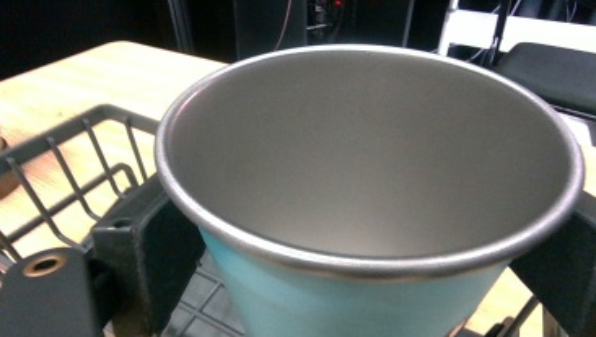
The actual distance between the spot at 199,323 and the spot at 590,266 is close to 17 centimeters.
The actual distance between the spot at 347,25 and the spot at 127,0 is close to 117 centimeters.
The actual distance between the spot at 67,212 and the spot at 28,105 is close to 22 centimeters.
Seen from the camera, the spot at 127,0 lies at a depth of 136 centimeters.
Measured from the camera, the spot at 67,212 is 28 centimeters away.
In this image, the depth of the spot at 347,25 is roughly 202 centimeters.
